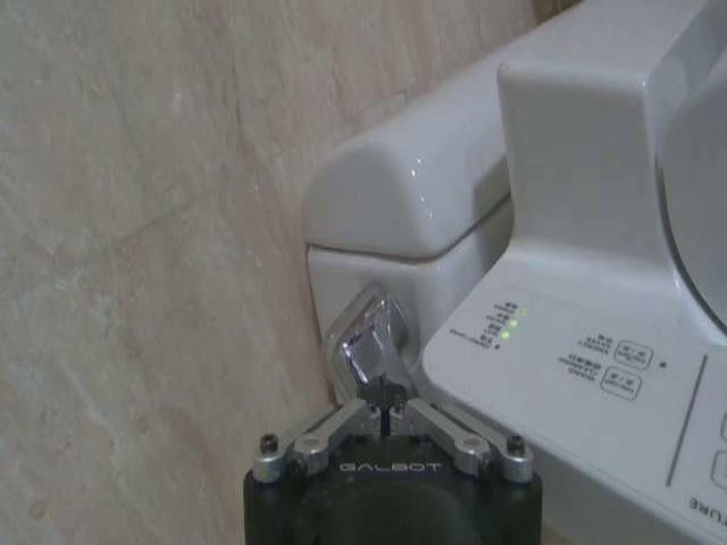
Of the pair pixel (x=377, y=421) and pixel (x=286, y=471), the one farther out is pixel (x=377, y=421).
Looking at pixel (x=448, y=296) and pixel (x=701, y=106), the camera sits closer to pixel (x=701, y=106).
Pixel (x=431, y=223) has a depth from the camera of 26.7 cm.
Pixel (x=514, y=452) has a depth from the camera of 12.0 cm.
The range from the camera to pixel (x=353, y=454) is 13.0 cm.
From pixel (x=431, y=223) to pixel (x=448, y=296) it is 4.2 cm.
